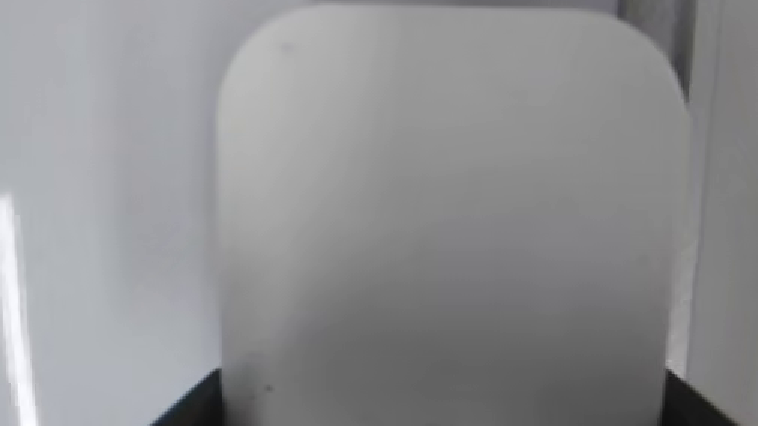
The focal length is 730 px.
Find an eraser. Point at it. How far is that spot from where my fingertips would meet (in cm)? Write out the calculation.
Where the fingertips would meet: at (434, 413), depth ≈ 12.1 cm
Eraser: at (446, 303), depth ≈ 9.5 cm
Ahead = object depth - fingertip depth = 9.5 - 12.1 = -2.6 cm
Right of the fingertips ≈ 0.2 cm
Down from the fingertips ≈ -2.0 cm
Distance = √(ahead² + right² + down²) = √((-2.6)² + 0.2² + (-2.0)²) = 3.3 cm
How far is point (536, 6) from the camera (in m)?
0.142
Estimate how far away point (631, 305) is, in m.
0.095
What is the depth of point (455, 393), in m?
0.097
